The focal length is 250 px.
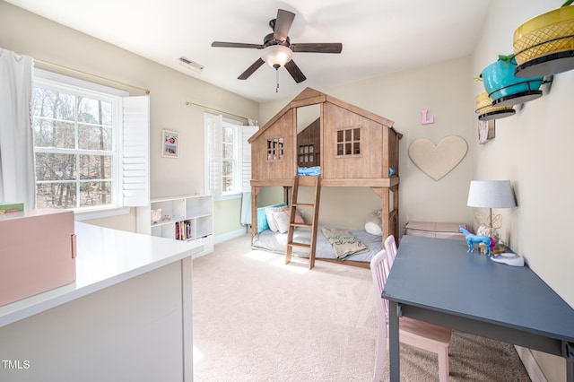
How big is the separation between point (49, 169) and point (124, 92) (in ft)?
3.89

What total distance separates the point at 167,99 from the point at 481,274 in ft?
13.0

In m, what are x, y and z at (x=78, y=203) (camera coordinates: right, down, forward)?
(-2.34, 0.14, 2.82)

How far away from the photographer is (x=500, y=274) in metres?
1.31

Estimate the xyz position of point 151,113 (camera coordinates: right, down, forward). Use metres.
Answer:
(-1.84, -1.05, 3.41)

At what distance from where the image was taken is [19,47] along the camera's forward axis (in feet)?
7.59

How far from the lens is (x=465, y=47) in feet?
10.4

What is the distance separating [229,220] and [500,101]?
4.22m

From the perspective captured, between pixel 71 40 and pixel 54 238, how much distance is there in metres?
3.04

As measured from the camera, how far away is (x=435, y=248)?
179 cm

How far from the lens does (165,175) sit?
3.63 metres

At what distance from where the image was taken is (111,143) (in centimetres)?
311

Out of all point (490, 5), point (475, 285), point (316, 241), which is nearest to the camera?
point (475, 285)

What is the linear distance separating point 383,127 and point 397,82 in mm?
1386

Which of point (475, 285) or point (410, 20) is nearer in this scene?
point (475, 285)

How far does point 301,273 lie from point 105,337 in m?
2.44

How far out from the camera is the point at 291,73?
2850mm

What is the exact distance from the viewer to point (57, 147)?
265 centimetres

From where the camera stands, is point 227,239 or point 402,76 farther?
point 227,239

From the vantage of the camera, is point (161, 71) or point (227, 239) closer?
point (161, 71)

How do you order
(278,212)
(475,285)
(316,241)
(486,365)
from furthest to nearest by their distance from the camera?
(278,212) → (316,241) → (486,365) → (475,285)

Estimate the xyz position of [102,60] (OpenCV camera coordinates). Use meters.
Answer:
(-2.12, -1.50, 2.89)

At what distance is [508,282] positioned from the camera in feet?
4.01
